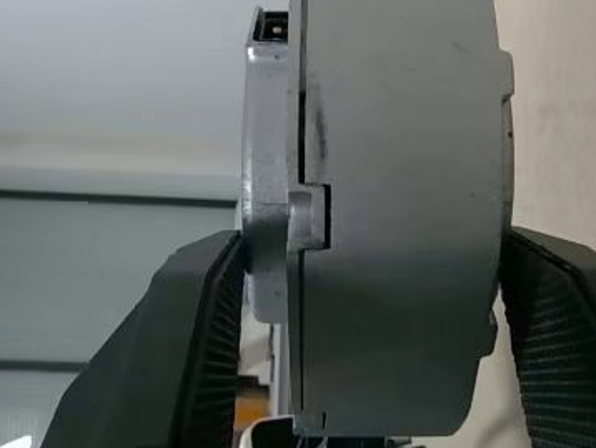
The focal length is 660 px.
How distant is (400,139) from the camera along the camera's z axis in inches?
3.46

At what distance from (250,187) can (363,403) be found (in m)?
0.038

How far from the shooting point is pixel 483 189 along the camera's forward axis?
88mm

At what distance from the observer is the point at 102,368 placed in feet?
0.233

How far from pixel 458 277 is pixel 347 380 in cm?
2.4

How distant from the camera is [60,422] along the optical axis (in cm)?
6.7

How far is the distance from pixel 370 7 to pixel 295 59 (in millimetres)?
15

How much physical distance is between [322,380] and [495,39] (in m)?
0.056

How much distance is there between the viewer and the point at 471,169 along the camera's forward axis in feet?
0.288

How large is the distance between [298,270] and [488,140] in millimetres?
31

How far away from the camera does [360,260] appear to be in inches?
3.50

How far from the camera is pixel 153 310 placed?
75mm

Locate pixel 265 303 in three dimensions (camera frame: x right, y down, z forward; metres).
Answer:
(-0.005, 0.012, 0.105)

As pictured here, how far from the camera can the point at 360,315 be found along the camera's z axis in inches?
3.66

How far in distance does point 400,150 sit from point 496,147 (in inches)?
0.52

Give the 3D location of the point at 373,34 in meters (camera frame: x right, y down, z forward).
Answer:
(0.011, -0.027, 0.092)

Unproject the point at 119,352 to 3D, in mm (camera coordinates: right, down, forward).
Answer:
(-19, 14, 71)

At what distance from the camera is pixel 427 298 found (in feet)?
0.300
